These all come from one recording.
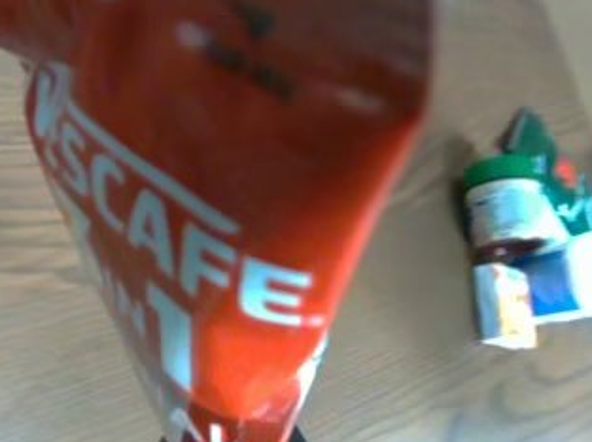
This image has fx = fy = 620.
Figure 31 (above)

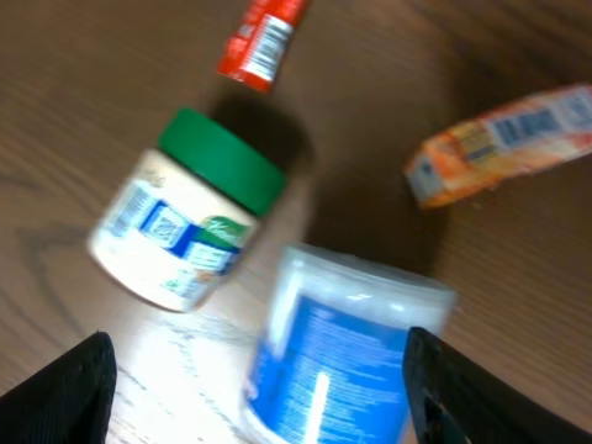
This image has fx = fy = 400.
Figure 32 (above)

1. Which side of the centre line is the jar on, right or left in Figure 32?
left
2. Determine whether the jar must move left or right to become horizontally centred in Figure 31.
left
